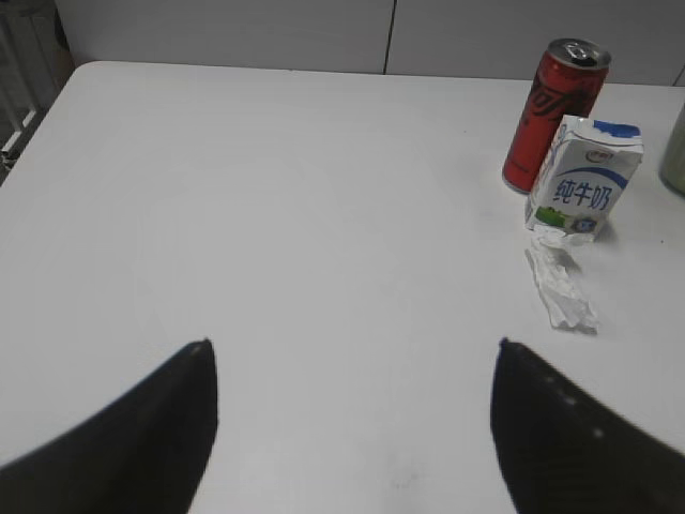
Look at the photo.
Gripper needs to go left or right to reach the paper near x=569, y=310? Return JSON. Answer: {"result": "right"}
Estimate how much forward motion is left before the fingertips come level with the paper. [millimeters] Roughly is fine. Return JSON. Answer: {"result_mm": 279}
